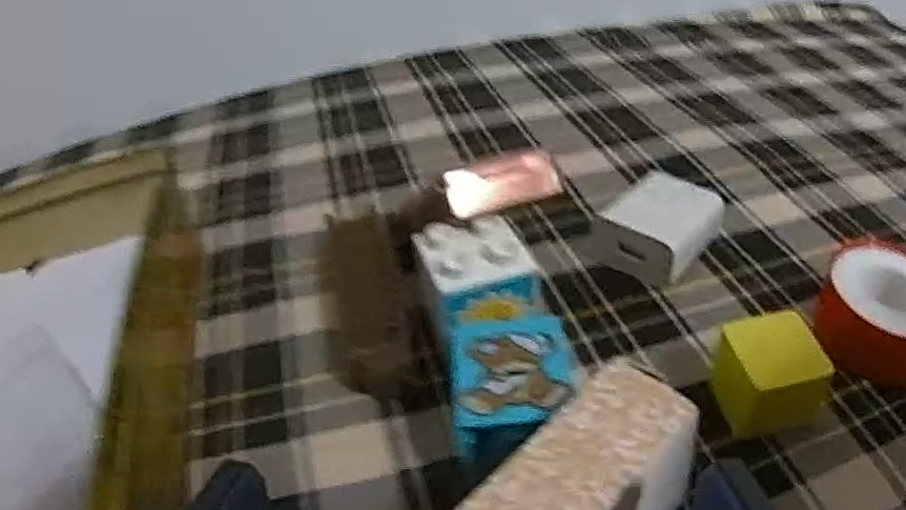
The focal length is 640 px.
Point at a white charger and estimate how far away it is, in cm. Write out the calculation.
Position in the image: (661, 222)
Edges: (617, 199), (694, 261)
Size in the image = √((694 − 617)² + (261 − 199)²) = 99 px
Actual size ≈ 3.8 cm
Distance = focal length × actual size ÷ size in the image = 640 × 3.8 ÷ 99 = 24.6 cm
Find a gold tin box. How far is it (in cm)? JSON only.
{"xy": [136, 338], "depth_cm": 16.5}
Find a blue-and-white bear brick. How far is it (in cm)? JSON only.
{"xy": [493, 338], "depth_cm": 17.4}
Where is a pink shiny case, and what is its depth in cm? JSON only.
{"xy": [503, 185], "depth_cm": 20.3}
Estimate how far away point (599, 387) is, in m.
0.14
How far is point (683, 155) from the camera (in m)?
0.31
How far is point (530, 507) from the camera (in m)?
0.12
